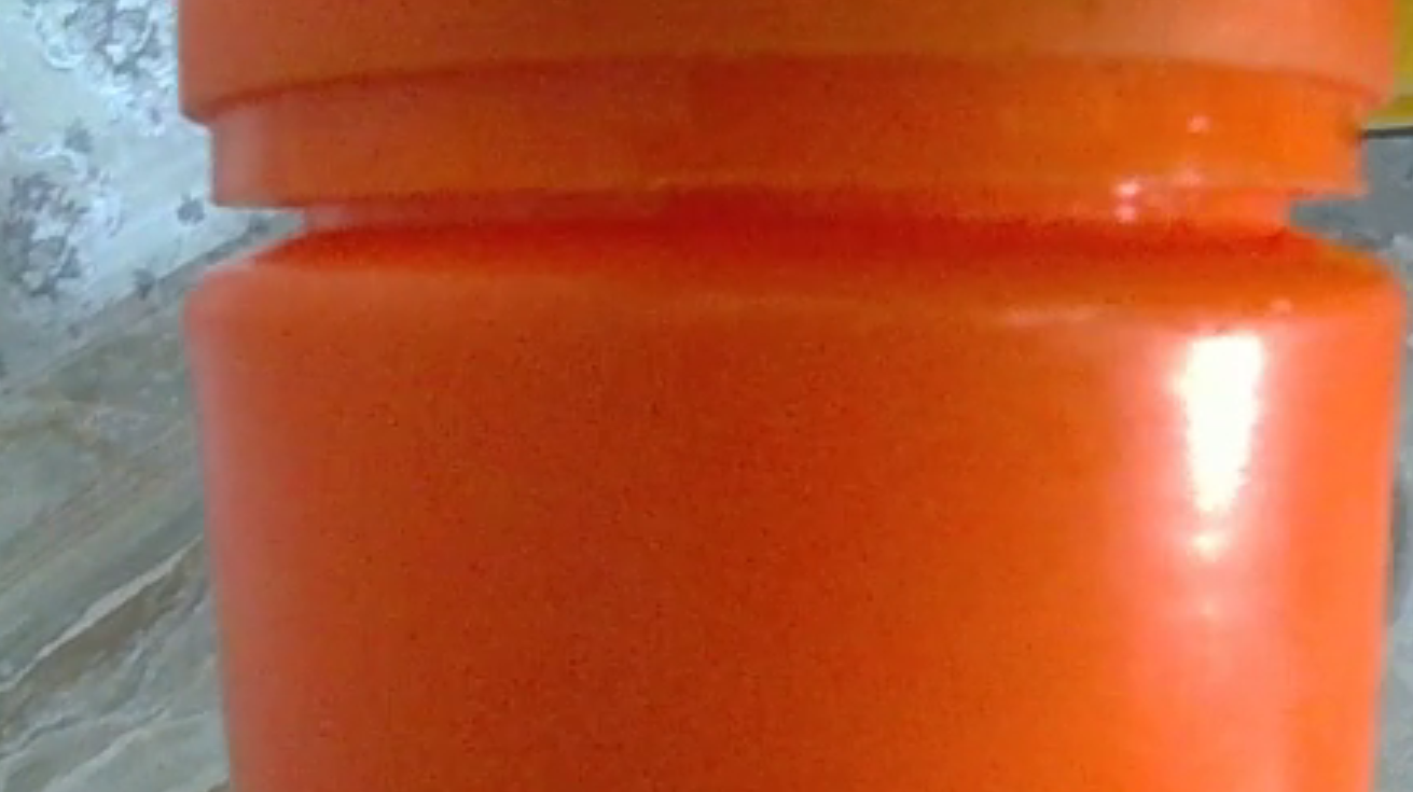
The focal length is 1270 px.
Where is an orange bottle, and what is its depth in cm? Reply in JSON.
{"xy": [797, 412], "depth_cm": 4.6}
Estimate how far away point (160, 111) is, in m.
0.47
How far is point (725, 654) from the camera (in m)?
0.05
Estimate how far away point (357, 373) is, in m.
0.05
